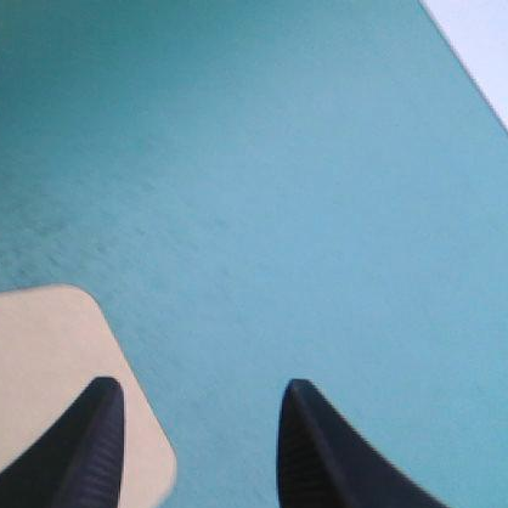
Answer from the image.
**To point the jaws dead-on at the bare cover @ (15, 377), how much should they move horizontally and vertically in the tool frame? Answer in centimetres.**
left by 8.8, down by 8.0

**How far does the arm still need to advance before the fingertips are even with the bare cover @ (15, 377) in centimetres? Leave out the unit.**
14.7

